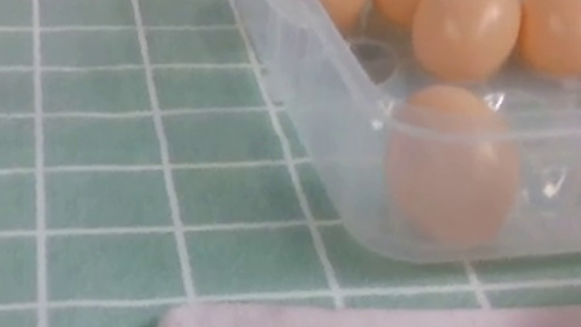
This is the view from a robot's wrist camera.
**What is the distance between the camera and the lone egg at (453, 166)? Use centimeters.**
31.1 cm

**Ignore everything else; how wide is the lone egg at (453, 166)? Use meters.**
0.042 m

